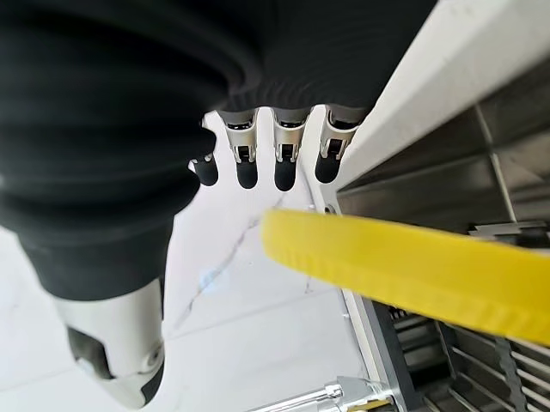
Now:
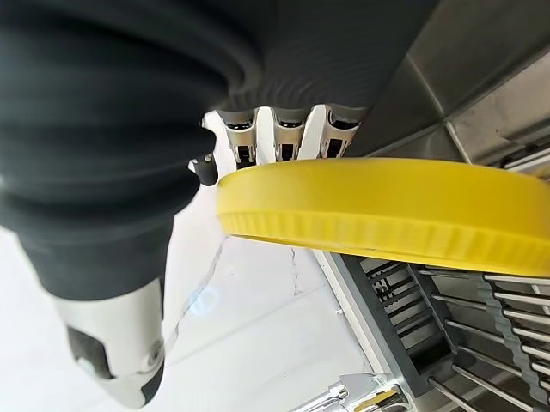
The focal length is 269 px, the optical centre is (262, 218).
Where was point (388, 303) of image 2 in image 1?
[399, 320]
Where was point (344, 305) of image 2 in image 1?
[352, 310]
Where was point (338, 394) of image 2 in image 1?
[332, 392]
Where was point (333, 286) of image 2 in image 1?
[344, 291]
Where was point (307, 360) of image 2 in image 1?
[306, 355]
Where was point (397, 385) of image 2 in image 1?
[391, 396]
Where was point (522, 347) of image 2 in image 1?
[522, 388]
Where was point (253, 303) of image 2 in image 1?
[264, 293]
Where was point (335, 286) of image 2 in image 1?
[346, 291]
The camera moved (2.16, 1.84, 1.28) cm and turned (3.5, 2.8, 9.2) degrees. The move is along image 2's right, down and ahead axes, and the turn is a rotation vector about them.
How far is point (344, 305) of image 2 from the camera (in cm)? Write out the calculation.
Match in image 1: (352, 310)
Lens distortion: small
Corrected for the turn = (352, 310) rotated by (-3.5, -2.8, -9.2) degrees = (354, 312)
Parallax in x = 354 - 344 = 10 px
Pixels from centre = 354 - 262 = 92 px
Depth = (focal length * move right - pixels from centre * move ahead) / parallax = (269 * 2.16 - 92 * 1.28) / 10 = (581.04 - 117.76) / 10 = 463.28 / 10 = 46.3 cm
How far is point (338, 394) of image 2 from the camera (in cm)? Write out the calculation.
Match in image 1: (332, 392)
Lens distortion: small
Corrected for the turn = (332, 392) rotated by (-3.5, -2.8, -9.2) degrees = (350, 400)
Parallax in x = 350 - 338 = 12 px
Pixels from centre = 350 - 262 = 88 px
Depth = (focal length * move right - pixels from centre * move ahead) / parallax = (269 * 2.16 - 88 * 1.28) / 12 = (581.04 - 112.64) / 12 = 468.4 / 12 = 39.0 cm
